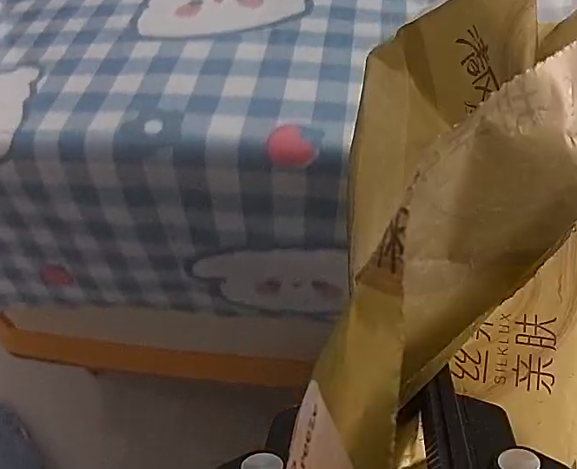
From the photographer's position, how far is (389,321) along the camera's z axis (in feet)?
0.26

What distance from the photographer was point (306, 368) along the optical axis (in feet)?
1.56

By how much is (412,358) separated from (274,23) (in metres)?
0.24

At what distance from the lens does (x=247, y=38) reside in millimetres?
275

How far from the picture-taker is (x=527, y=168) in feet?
0.25

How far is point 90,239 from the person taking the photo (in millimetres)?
288

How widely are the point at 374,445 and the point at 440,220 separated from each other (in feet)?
0.11

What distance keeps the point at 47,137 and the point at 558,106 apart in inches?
8.99

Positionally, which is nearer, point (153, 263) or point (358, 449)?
point (358, 449)

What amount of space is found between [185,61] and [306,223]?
0.10 metres

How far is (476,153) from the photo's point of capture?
0.246ft

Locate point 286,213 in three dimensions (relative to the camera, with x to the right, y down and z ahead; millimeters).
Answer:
(-1, -10, 254)

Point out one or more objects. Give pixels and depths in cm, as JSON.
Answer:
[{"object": "crumpled gold wrapper", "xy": [479, 224], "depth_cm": 7.8}]

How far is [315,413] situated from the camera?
79mm

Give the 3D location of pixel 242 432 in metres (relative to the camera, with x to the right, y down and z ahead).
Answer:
(-0.061, 0.232, 0.607)

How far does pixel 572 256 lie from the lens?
13.6 cm

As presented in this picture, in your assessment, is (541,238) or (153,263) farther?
(153,263)

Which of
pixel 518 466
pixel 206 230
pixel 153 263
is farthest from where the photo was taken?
pixel 153 263
